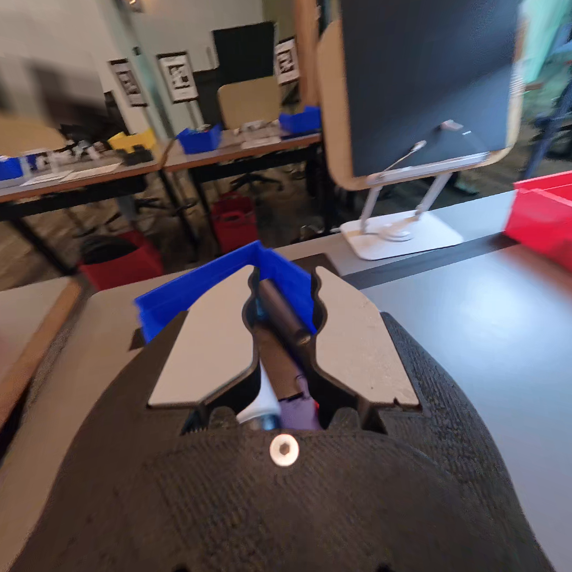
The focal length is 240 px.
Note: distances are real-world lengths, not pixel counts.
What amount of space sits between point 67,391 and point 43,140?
169.1cm

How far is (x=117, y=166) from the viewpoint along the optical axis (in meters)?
1.387

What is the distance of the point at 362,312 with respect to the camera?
94 mm

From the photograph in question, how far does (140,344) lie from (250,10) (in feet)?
21.287

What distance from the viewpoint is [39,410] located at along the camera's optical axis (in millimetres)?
344

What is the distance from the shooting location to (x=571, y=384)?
11.26 inches

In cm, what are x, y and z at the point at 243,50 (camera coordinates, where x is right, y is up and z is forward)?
(-20.0, 111.5, 113.6)

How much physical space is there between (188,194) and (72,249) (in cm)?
136.5

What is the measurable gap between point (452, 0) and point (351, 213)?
1.788 m

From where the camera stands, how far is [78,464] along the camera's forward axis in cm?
5.1

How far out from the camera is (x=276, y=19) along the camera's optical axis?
12.775ft

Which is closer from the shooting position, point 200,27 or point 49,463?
point 49,463

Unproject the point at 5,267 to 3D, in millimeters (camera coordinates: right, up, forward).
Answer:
(-2544, 169, 2177)

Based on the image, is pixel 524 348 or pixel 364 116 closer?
pixel 524 348

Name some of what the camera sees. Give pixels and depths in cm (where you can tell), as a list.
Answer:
- white tube (263, 399)
- blue bin (198, 287)
- dark cylinder (280, 309): 36.7 cm

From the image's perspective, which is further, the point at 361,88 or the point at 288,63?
the point at 288,63

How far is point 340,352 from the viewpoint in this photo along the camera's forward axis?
0.077 meters

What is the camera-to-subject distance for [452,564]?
37 mm
